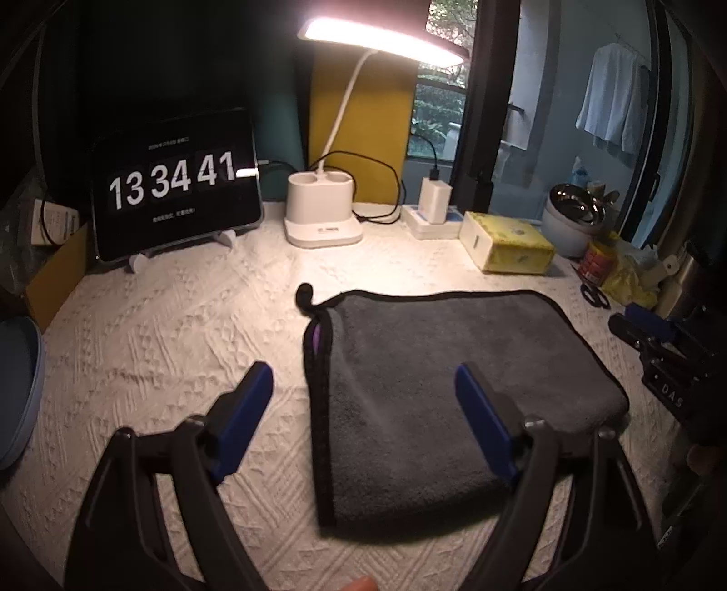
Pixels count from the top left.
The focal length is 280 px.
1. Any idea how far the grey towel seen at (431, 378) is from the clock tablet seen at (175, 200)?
36.1 cm
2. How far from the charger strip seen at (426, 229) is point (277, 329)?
25.7 cm
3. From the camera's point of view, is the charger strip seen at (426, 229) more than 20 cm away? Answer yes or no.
Yes
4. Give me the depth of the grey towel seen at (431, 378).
20.2 cm
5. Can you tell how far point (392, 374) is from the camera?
20.2 cm
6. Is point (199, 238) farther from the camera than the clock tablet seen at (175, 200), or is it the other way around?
Point (199, 238)
